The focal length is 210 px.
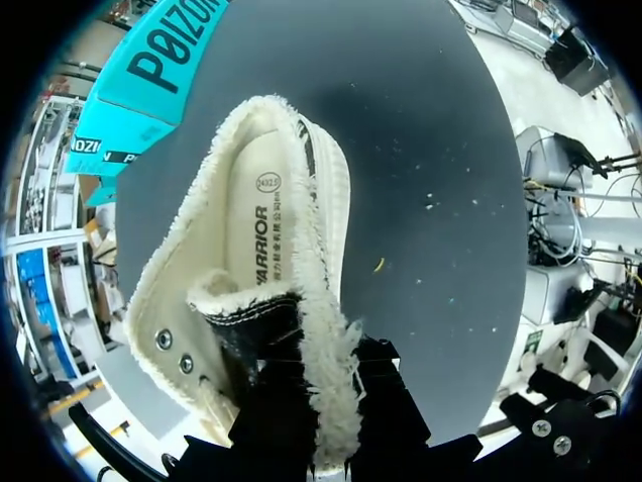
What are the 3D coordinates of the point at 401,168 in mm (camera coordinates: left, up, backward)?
(-66, 60, -161)

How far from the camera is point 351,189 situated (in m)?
0.172

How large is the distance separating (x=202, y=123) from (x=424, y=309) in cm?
32.5

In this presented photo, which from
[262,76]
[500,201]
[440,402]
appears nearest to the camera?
[500,201]

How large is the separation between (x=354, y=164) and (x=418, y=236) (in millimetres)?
80

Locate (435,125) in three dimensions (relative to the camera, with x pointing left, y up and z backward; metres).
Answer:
(-0.100, 0.103, -0.149)

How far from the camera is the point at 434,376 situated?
0.160 metres

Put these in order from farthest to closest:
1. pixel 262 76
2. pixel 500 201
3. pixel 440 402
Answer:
pixel 262 76, pixel 440 402, pixel 500 201

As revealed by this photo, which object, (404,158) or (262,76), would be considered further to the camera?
(262,76)

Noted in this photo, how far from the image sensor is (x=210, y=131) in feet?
0.689

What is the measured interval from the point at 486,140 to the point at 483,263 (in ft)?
0.372

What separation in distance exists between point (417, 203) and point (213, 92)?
0.936ft

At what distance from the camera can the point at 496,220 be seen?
140 mm

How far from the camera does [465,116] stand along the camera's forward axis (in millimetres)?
140

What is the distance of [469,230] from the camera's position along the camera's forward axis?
14.8 centimetres

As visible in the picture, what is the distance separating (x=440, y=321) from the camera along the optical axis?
6.22 inches

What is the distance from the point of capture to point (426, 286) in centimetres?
16.1

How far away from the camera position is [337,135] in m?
0.173

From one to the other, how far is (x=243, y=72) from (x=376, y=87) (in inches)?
6.70

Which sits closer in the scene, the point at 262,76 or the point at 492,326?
the point at 492,326

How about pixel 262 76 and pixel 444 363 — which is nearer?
pixel 444 363

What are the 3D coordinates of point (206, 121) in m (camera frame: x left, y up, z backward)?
(0.146, 0.152, -0.212)

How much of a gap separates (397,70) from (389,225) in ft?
0.529
